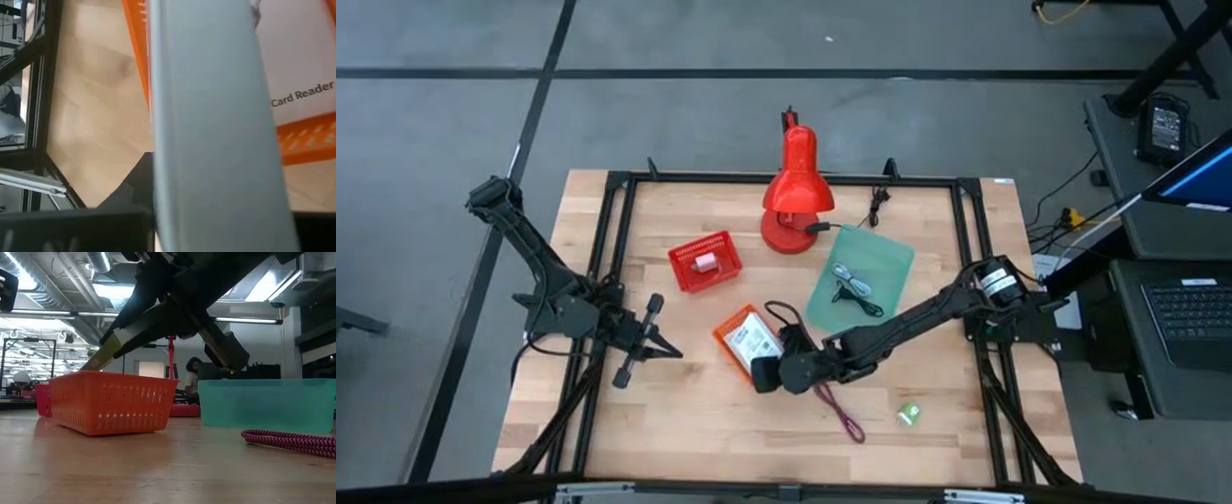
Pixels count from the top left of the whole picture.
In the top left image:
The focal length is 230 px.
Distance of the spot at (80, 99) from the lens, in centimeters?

Roughly 32.9 centimeters.

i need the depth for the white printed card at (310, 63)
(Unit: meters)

0.113 meters or so.

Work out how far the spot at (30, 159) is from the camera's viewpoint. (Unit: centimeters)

About 41.5 centimeters from the camera.

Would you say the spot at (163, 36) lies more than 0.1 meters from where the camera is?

No.

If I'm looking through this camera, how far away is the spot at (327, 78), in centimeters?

About 11.1 centimeters from the camera.

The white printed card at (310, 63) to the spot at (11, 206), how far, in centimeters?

approx 403.3 centimeters

